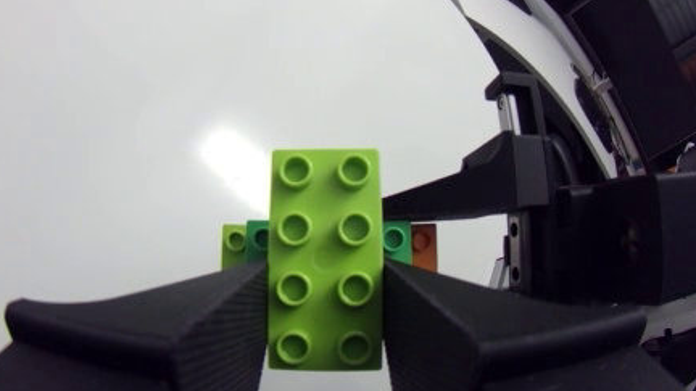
[request] Find the depth of the lime brick at <324, 256>. Measure in cm.
[reply] 9.6 cm
[request] is the point at <480, 87> closer than 40 cm to the camera
Write 1 for yes and 0 for no.
[reply] 0
[request] Quick one: depth of the point at <445, 92> (cm)?
[reply] 56.9 cm
[request] For this image, is the camera closer to the point at <29, 169> or not, when compared with the point at <298, 44>? Write 1 for yes and 0 for no.
[reply] 1
